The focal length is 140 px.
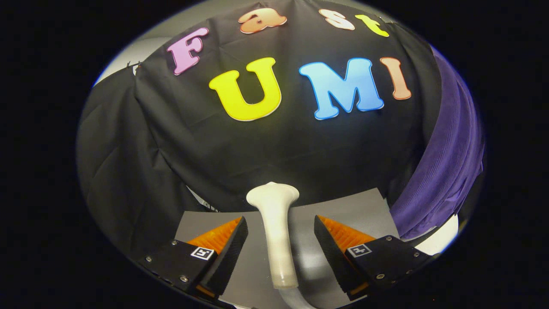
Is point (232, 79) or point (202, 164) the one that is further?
point (202, 164)

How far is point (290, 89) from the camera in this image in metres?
0.551

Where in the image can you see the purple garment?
(446, 172)

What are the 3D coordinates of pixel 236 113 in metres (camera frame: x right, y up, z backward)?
(-0.199, 0.250, -0.604)

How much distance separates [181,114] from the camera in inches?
22.03

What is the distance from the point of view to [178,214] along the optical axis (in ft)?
1.987

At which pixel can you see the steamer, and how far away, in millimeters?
(276,231), 207 millimeters

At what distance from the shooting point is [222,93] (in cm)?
54.8

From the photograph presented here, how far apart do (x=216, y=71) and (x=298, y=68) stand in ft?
1.246

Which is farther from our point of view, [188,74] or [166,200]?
[166,200]

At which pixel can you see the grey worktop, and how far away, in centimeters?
(364, 206), 22.6 centimeters

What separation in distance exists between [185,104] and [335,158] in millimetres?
840

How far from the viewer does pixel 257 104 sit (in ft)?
1.929

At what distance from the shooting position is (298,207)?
28.0 cm

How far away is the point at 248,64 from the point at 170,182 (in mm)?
811

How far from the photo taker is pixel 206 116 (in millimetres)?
590

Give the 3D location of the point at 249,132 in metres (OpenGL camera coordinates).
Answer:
(-0.140, 0.150, -0.652)

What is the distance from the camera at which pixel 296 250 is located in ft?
0.652

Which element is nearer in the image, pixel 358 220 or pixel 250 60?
pixel 358 220

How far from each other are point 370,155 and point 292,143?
0.445m
